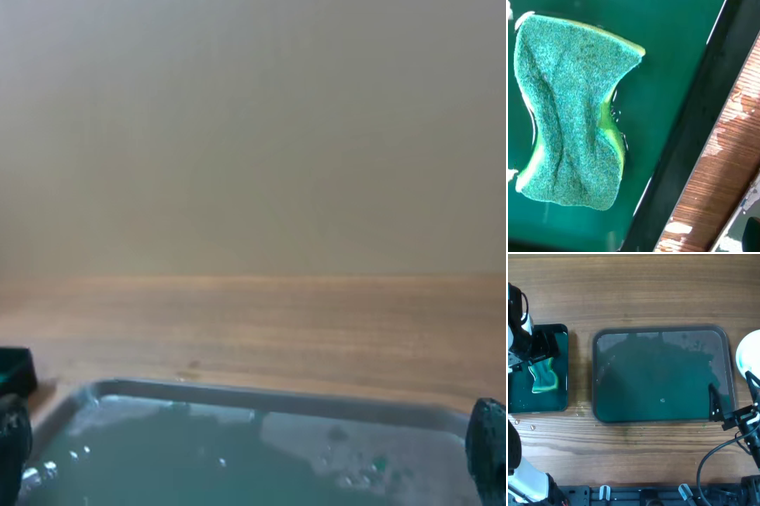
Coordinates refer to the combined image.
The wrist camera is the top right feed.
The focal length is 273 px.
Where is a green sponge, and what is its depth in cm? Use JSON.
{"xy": [570, 110], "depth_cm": 15.6}
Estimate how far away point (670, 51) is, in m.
0.18
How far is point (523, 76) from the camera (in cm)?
14.8
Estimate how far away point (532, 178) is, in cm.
17.2
